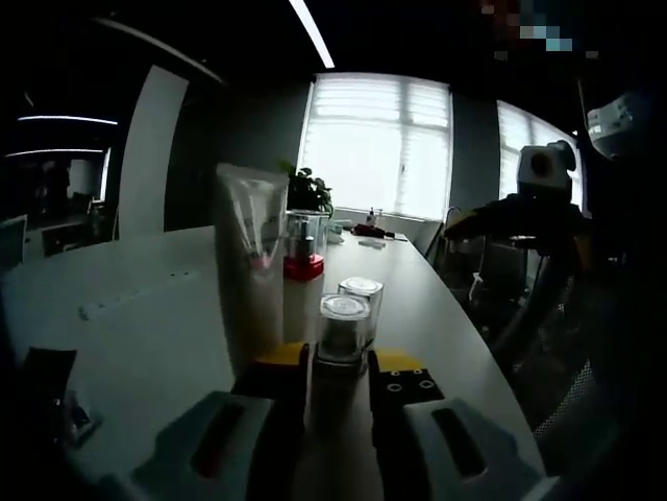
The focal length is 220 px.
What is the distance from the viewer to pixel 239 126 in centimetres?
246.5

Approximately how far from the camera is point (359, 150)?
7.645ft

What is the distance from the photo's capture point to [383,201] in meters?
2.373

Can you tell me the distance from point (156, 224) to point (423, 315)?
3.008 meters

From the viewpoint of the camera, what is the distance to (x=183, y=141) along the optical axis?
2220 millimetres

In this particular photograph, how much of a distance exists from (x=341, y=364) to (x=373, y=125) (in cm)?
264.6

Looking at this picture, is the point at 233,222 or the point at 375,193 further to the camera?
the point at 375,193

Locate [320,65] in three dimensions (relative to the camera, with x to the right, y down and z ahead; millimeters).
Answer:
(-225, -2443, 2135)

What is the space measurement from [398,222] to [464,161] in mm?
1091

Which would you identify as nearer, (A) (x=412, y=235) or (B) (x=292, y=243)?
(B) (x=292, y=243)

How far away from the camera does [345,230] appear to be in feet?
5.385

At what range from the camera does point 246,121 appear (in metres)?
2.436

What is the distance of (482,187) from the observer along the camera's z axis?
2.059 metres

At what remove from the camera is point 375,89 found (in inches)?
84.26

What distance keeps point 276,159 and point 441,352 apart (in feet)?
8.817

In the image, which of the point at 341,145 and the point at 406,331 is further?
the point at 341,145

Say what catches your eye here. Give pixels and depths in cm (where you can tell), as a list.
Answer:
- white table [136, 313]
- tall white tube [253, 261]: 10.5 cm
- clear jar [342, 339]
- pump bottle [303, 287]: 15.4 cm

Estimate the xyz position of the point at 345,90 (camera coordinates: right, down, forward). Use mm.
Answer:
(100, -1997, 2219)
